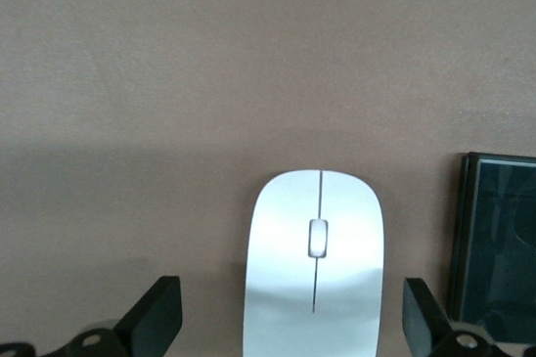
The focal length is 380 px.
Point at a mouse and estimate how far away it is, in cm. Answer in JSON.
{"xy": [313, 263], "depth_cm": 15.0}
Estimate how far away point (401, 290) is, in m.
0.177
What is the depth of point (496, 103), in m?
0.172
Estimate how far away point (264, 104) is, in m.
0.170
